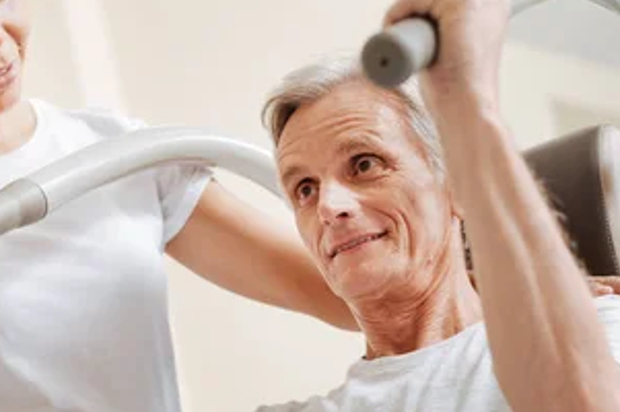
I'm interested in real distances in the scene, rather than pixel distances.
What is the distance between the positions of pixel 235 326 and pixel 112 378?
266 cm

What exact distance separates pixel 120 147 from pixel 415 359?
0.40m

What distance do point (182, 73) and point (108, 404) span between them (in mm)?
3044

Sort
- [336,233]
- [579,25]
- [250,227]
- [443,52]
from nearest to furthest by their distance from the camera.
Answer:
[443,52]
[336,233]
[250,227]
[579,25]

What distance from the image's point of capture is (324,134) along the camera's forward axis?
4.56 ft

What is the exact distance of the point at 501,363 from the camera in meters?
1.02

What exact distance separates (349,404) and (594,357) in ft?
1.27

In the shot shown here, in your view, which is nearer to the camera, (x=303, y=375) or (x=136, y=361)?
(x=136, y=361)

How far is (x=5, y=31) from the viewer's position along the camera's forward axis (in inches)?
55.8

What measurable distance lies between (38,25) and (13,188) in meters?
3.13

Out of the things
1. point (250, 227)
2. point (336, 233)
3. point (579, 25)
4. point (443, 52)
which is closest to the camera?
point (443, 52)

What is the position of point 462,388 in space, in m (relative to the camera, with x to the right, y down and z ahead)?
(0.15, 0.18, 1.26)

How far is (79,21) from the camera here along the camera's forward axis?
442 centimetres

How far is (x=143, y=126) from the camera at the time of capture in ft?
5.17

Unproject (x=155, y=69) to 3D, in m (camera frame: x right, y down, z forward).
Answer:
(-0.54, -0.48, 4.49)

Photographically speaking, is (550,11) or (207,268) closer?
(207,268)

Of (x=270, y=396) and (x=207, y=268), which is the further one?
(x=270, y=396)

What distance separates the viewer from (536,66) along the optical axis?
12.4 feet

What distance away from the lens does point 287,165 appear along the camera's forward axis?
1.42 metres

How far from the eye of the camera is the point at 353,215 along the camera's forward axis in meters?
1.33

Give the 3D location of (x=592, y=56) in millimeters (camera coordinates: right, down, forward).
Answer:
(825, -436, 3749)

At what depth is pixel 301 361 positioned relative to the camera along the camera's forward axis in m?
3.99

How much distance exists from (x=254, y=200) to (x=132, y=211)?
2551 millimetres
